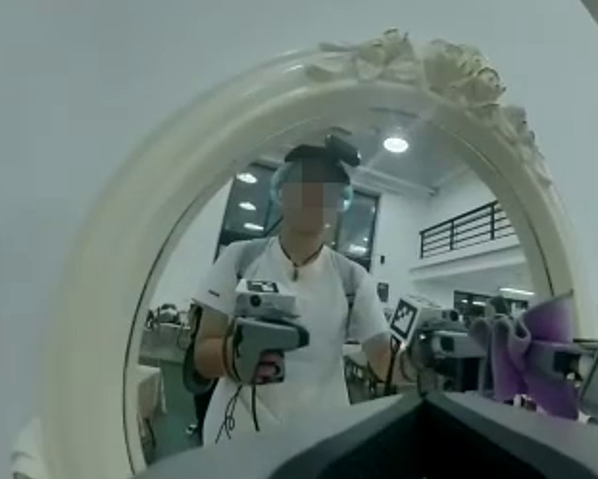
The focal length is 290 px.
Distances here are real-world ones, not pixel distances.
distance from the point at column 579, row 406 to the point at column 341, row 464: 21 cm.
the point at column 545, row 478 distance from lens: 4 cm.
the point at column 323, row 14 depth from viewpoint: 25 cm.
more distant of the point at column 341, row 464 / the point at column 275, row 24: The point at column 275, row 24.
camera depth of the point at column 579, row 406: 13 cm.
